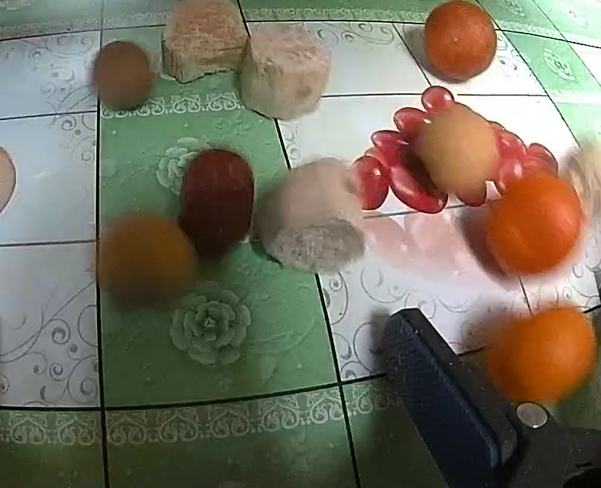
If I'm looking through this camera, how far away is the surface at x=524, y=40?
Approximately 21.4 centimetres.
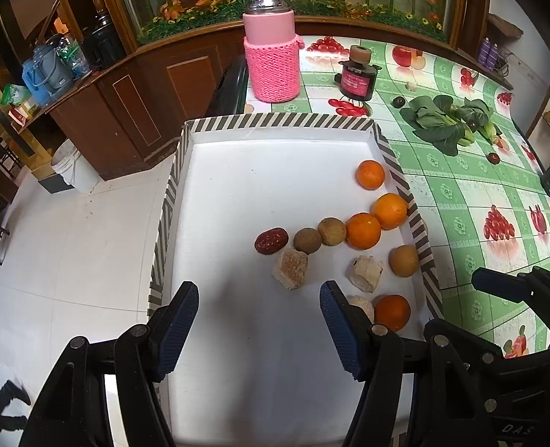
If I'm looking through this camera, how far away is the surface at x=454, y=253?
Approximately 19.1 centimetres.
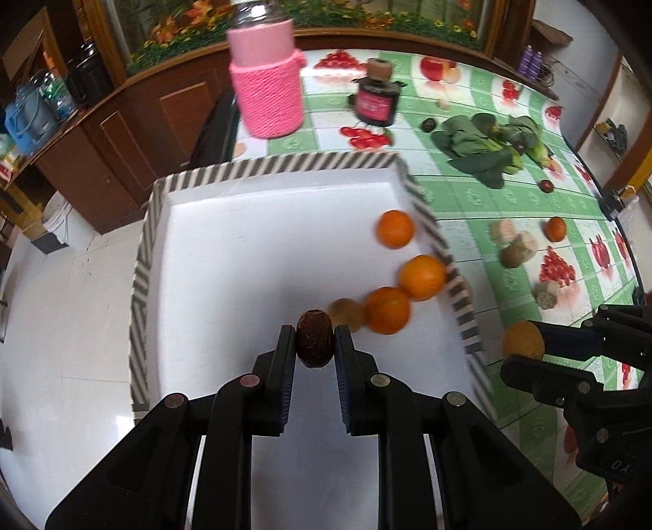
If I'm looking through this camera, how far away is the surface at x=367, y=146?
Approximately 26.5 centimetres.
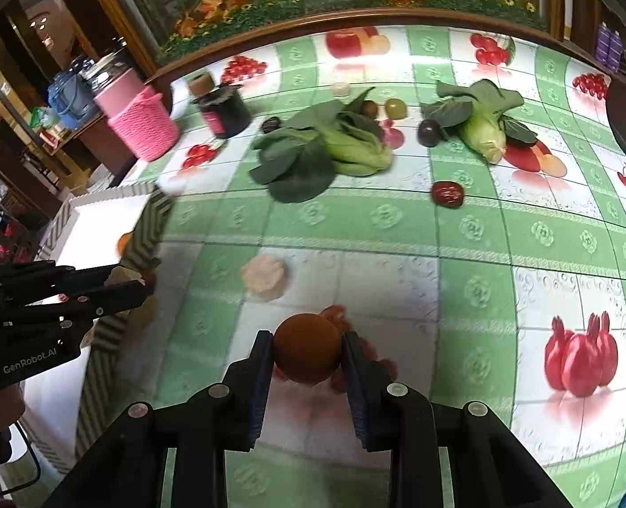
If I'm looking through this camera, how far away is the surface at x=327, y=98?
Approximately 31.7 centimetres.
